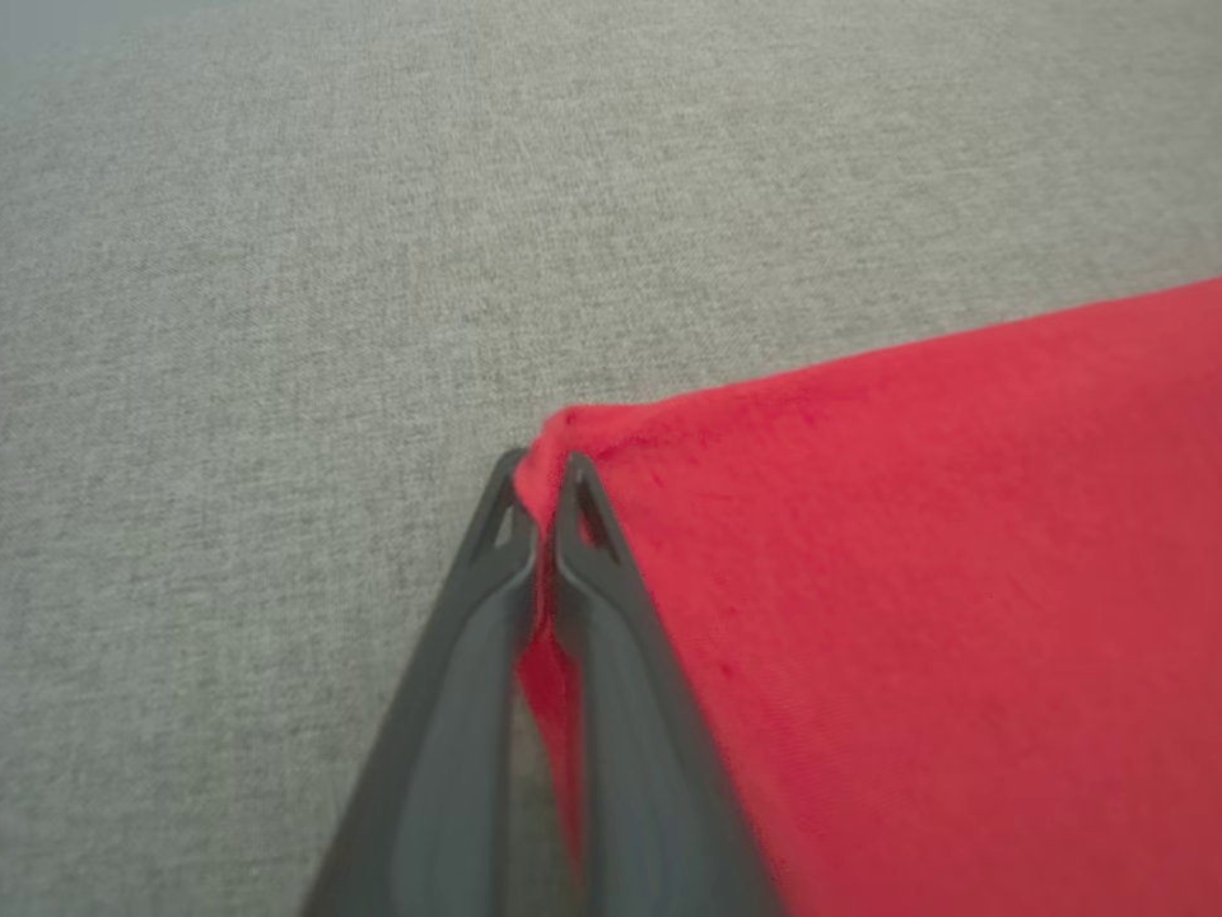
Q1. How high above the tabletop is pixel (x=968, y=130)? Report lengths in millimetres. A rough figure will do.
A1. 0

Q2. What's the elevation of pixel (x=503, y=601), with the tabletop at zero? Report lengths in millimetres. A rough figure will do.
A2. 25

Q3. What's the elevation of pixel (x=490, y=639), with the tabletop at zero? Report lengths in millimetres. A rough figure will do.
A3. 28

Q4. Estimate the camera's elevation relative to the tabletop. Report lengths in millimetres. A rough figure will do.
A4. 99

